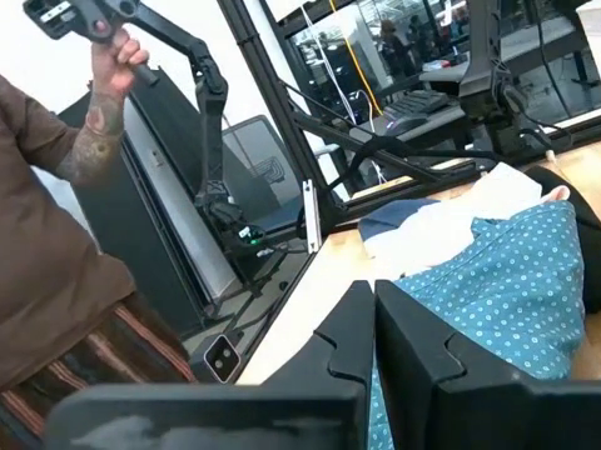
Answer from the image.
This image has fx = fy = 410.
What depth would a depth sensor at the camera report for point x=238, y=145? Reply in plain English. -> Looks like 278.7 cm.
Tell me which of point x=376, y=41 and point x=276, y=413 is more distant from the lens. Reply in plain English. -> I think point x=376, y=41.
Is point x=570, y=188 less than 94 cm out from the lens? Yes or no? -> Yes.
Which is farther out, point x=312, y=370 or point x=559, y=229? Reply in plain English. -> Point x=559, y=229, I'd say.
